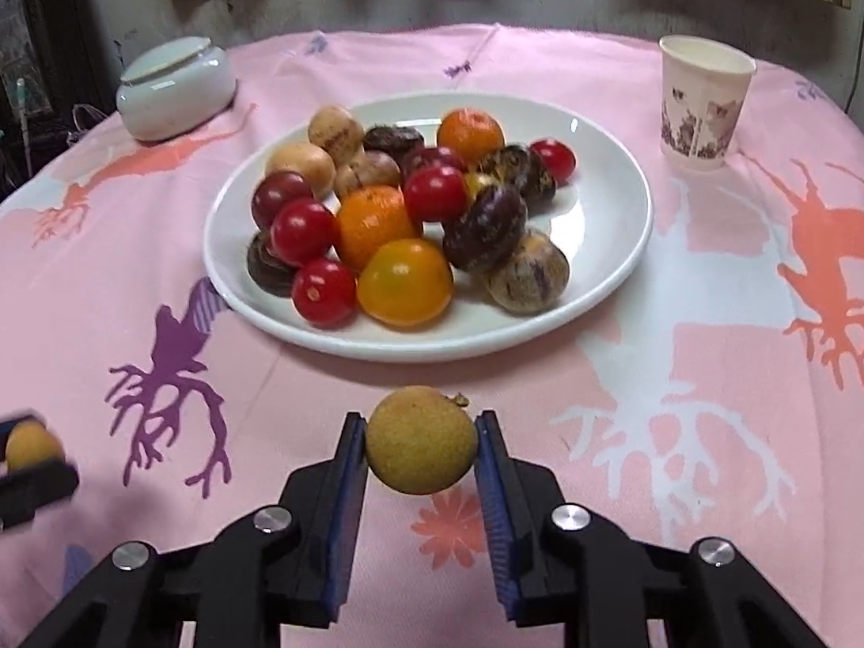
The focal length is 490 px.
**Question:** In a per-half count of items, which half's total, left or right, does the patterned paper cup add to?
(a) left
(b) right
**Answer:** b

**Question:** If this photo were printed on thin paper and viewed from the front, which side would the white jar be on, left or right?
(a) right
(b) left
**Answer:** b

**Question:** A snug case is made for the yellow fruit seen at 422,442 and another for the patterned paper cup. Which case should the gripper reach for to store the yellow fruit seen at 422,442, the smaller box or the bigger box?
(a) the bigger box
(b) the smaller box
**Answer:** b

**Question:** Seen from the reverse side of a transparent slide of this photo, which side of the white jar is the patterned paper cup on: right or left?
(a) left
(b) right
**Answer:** a

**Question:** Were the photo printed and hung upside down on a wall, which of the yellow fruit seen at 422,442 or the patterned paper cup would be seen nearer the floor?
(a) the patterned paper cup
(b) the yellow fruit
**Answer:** a

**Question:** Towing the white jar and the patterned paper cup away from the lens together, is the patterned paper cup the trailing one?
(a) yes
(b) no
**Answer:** a

